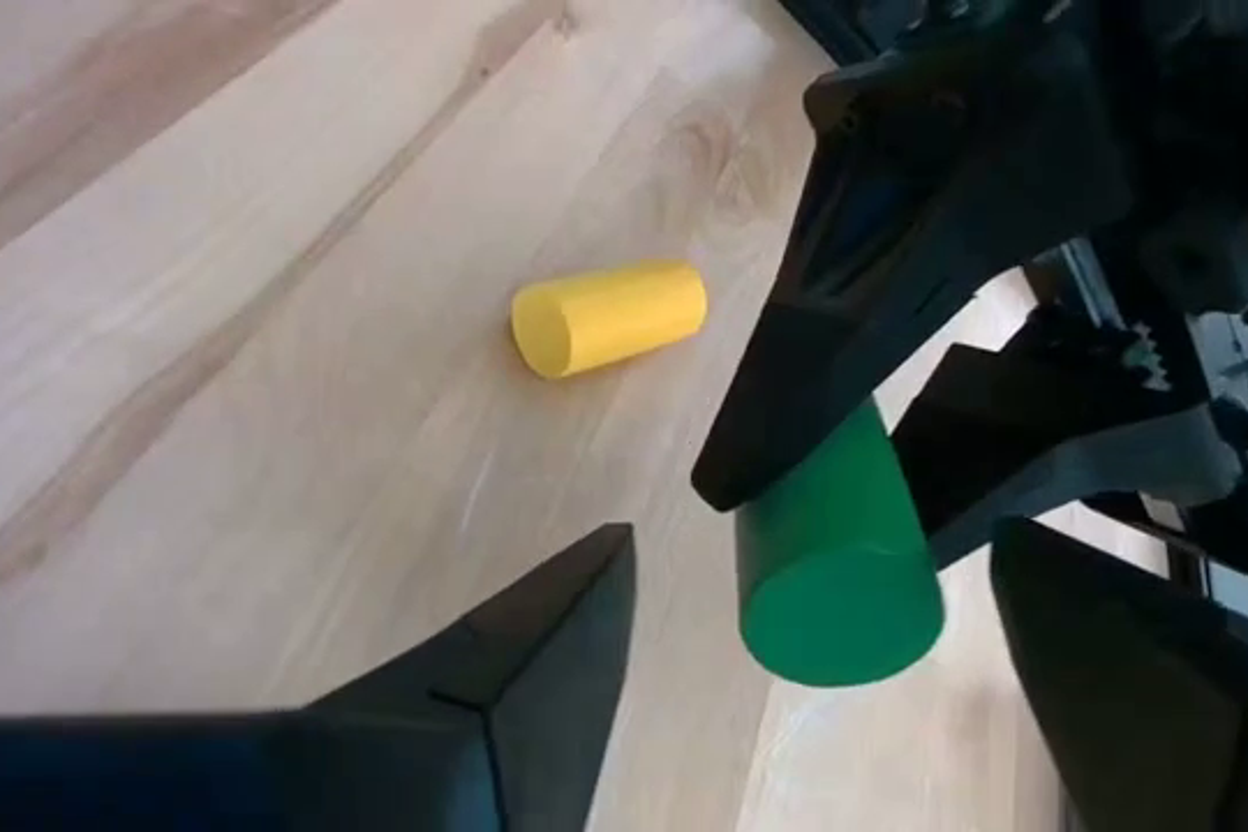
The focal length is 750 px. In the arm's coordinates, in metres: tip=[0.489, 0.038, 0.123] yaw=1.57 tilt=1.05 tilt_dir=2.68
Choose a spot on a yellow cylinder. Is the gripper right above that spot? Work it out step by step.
Yellow cylinder: pixel (606, 313)
Going straight down, the gripper lands at: (803, 547)
Error right in the image ≈ 0.011 m, after correcting for the viewing angle (in raw pixels, the point is left of the landing spot)
Error up in the image ≈ 0.108 m
Image right, in the arm's axes = (cos(yaw), sin(yaw)) = (cos(1.57), sin(1.57)) = (0.001, 1.000)
Image up, in the arm's axes = (-sin(yaw), cos(yaw)) = (-1.000, 0.001)
Move = error right × image right + error up × image up = 0.011 × (0.001, 1.000) + 0.108 × (-1.000, 0.001) = (-0.108, 0.011) m
Target = tip + move = (0.489, 0.038) + (-0.108, 0.011) = (0.381, 0.049) m
Distance to move = √((-0.108)² + 0.011²) = 0.109 m
Lined up (within 0.02 m)? 0.109 ≥ 0.02, so no
